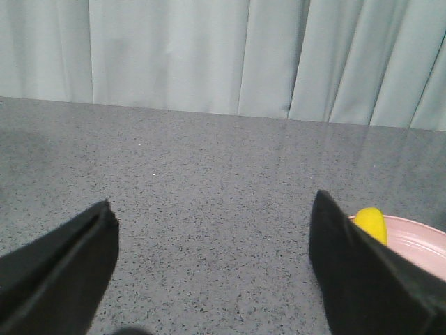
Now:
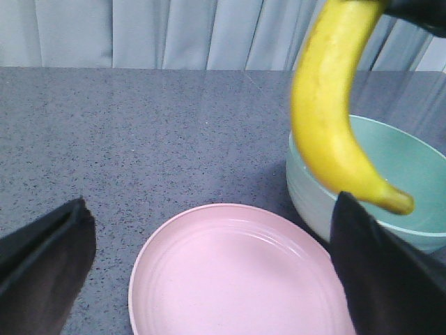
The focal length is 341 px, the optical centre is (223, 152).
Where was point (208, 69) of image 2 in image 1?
[372, 125]
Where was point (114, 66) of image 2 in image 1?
[289, 118]
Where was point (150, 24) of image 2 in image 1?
[325, 84]
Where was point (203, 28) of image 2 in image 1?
[370, 88]
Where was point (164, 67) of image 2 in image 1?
[330, 121]
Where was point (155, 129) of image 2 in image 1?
[327, 165]
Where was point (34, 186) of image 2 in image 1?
[242, 190]
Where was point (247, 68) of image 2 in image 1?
[411, 127]
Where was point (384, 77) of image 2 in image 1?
out of view
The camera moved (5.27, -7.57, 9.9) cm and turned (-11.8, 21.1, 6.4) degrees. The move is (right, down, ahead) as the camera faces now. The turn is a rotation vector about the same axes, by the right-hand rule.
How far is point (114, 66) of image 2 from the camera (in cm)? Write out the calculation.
Match in image 1: (289, 118)
Lens distortion: small
Without the rotation = (289, 118) rotated by (11.8, -21.1, -6.4) degrees = (153, 44)
Parallax in x = 153 - 114 = 39 px
Pixels from centre = 153 - 223 = -70 px
Depth = (focal length * move right - pixels from centre * move ahead) / parallax = (341 * 5.27 - (-70) * 9.9) / 39 = (1797.07 - (-693)) / 39 = 2490.07 / 39 = 63.8 cm
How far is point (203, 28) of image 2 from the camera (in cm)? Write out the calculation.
Match in image 1: (370, 88)
Lens distortion: small
Without the rotation = (370, 88) rotated by (11.8, -21.1, -6.4) degrees = (229, 10)
Parallax in x = 229 - 203 = 26 px
Pixels from centre = 229 - 223 = 6 px
Depth = (focal length * move right - pixels from centre * move ahead) / parallax = (341 * 5.27 - 6 * 9.9) / 26 = (1797.07 - 59.4) / 26 = 1737.67 / 26 = 66.8 cm
